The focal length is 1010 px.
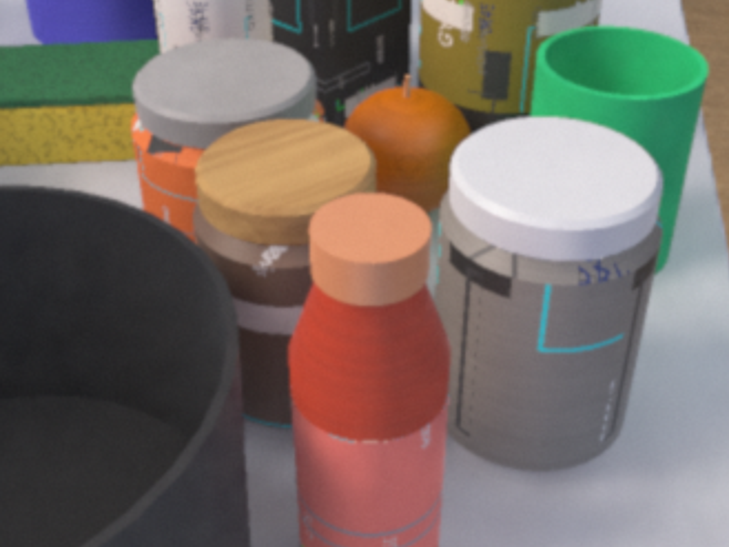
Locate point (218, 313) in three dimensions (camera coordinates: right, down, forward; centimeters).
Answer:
(-4.3, 1.1, 29.5)

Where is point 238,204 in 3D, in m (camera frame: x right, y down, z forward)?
(-0.040, -0.022, 0.315)

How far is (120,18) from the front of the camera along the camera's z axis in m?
0.62

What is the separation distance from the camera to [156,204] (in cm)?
40.0

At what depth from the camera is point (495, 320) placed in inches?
12.47

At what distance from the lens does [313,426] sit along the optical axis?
0.27m

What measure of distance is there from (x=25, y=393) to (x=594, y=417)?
8.20 inches

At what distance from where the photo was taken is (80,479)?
1.149ft

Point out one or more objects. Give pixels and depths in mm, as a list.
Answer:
- jar (546, 289): 302 mm

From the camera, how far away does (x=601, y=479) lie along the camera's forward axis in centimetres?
35.6

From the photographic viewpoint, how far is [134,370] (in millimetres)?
364

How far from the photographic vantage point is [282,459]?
0.36 m
